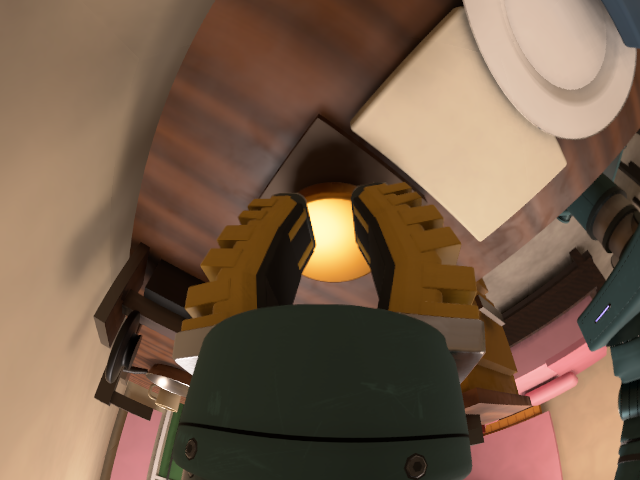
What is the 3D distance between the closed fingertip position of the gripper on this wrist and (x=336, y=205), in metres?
0.062

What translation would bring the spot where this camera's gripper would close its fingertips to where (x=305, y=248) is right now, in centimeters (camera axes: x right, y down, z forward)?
(-1.2, 0.8, 0.2)

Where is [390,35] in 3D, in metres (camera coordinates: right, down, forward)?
(0.050, -0.146, 0.147)

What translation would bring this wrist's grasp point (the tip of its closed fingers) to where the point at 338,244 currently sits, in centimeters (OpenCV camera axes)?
(0.8, 0.8, 8.1)

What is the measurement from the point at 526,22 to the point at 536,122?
8.3 centimetres

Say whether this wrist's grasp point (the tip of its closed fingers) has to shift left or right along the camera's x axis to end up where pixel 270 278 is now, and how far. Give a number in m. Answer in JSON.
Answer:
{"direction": "left", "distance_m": 0.022}

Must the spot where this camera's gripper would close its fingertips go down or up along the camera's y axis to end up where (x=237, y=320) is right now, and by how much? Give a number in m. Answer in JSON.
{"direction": "down", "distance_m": 0.020}

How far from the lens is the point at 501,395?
1.065ft

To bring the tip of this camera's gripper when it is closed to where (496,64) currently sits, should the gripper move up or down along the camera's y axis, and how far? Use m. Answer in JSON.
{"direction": "up", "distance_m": 0.119}

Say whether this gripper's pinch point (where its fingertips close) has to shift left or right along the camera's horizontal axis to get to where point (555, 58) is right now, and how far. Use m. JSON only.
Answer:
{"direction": "right", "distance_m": 0.188}

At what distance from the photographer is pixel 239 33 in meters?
0.149

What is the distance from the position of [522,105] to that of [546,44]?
0.219ft

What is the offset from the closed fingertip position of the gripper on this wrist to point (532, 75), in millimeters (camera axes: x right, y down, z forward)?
(157, -121, 12)

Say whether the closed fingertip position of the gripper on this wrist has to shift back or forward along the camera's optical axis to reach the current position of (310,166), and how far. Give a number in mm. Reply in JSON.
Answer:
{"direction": "forward", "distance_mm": 89}

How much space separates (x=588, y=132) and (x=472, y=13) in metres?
0.157

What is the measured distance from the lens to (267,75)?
0.565ft

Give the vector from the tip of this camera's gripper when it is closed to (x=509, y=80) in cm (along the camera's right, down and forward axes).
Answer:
(13.2, -11.1, 1.7)

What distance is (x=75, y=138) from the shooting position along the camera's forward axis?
159 millimetres

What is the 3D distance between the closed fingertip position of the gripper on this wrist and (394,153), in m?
0.109

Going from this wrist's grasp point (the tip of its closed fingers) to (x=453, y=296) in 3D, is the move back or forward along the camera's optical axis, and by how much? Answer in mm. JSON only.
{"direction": "back", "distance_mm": 54}
